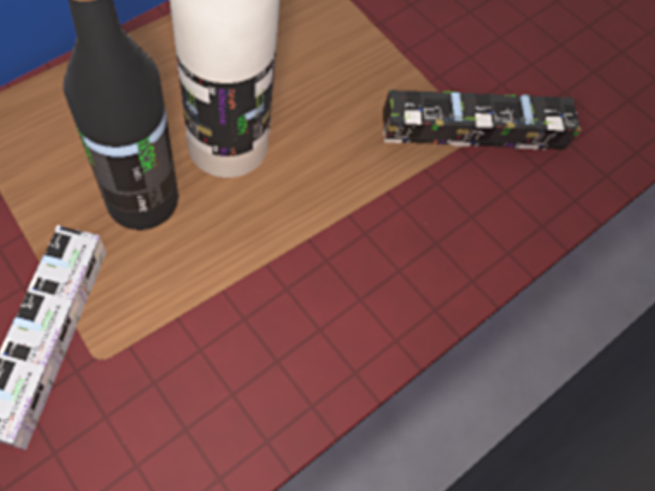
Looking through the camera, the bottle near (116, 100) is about forty-seven centimetres away.
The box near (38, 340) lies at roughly fifty-five centimetres from the camera.
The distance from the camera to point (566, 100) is seventy-three centimetres.
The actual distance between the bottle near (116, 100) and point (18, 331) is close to twenty-three centimetres.
